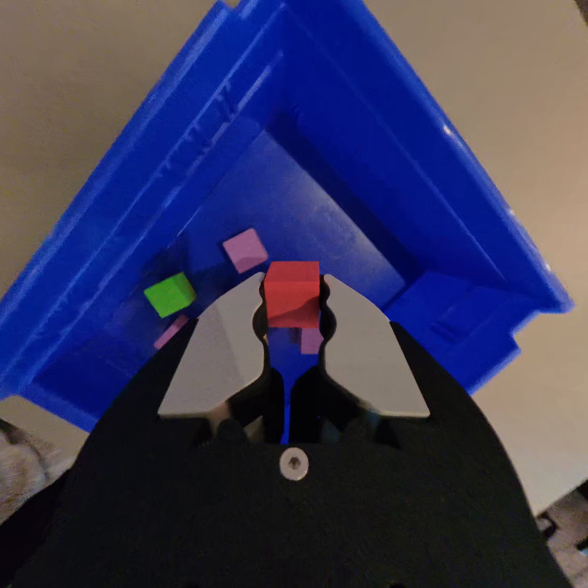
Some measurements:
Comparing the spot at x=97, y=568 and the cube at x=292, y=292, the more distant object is the cube at x=292, y=292.
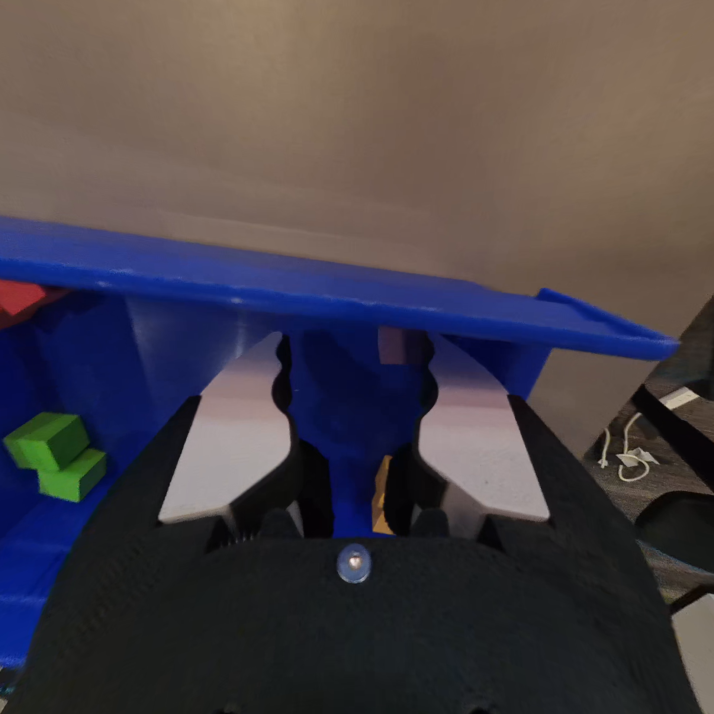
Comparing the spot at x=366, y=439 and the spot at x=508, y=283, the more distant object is the spot at x=366, y=439.
